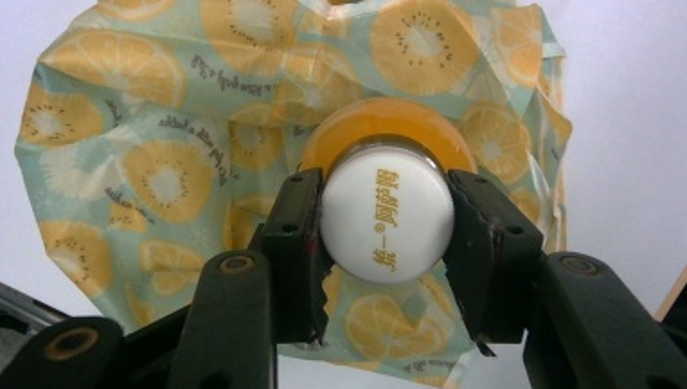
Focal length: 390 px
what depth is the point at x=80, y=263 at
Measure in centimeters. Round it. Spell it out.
Nineteen centimetres.
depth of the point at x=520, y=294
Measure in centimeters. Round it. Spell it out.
Eight centimetres.
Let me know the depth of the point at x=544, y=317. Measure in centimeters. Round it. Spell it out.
Seven centimetres.
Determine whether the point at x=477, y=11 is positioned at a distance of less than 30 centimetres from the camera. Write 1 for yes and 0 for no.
1
